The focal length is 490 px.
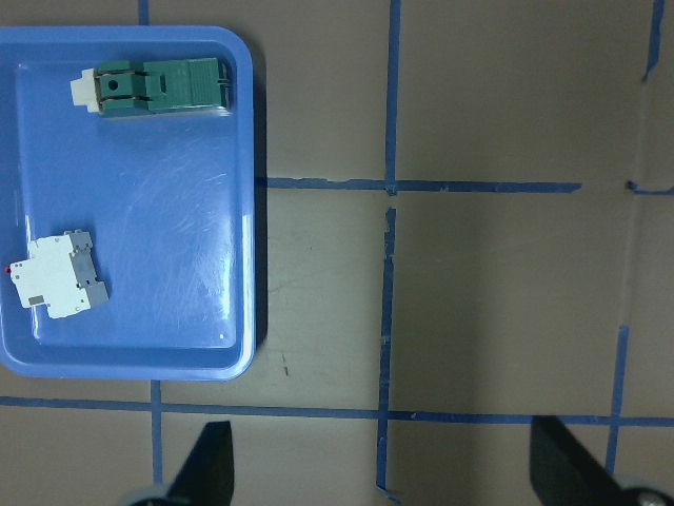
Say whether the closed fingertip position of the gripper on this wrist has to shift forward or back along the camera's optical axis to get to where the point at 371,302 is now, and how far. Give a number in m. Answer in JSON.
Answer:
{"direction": "forward", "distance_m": 0.335}

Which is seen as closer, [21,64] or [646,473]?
[21,64]

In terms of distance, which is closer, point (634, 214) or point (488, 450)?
point (634, 214)

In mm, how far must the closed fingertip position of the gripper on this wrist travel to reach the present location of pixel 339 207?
339

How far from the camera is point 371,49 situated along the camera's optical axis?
1.515ft

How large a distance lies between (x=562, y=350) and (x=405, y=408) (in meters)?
0.170

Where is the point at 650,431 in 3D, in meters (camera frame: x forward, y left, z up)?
(0.505, -0.323, -0.183)

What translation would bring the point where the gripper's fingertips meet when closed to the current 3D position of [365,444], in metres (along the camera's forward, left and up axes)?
(0.356, -0.015, -0.142)

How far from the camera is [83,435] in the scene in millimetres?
525

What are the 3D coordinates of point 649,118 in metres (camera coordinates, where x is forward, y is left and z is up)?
(0.463, -0.294, 0.130)

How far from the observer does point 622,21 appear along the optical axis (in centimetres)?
45.2

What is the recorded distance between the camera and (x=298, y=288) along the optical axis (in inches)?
19.49

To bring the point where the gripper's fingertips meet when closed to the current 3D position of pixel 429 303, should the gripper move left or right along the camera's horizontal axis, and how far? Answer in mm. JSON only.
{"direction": "right", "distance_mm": 78}

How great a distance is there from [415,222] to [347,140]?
0.105m

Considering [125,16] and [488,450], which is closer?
[125,16]

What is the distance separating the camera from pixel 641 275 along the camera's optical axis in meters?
0.484

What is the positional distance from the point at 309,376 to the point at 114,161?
0.955 ft

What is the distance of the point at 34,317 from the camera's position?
1.655ft

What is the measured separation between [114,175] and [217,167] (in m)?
0.104

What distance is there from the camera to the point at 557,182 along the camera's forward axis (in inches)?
18.64

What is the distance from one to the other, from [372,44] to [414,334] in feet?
0.938

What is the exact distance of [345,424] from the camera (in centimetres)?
51.4

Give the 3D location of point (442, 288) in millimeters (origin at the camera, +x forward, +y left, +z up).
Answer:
(491, -103, -33)

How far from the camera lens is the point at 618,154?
0.468 metres

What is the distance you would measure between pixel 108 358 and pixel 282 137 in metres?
0.285
